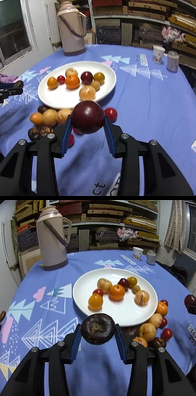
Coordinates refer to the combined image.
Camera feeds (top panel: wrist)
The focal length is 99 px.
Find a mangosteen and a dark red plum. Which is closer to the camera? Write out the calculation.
Mangosteen: at (19, 83), depth ≈ 21.5 cm
Dark red plum: at (88, 117), depth ≈ 9.9 cm
Compare the depths: 9.9 < 21.5
Closer to the camera: dark red plum
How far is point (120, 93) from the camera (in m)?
0.282
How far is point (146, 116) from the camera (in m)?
0.206
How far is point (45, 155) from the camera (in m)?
0.052
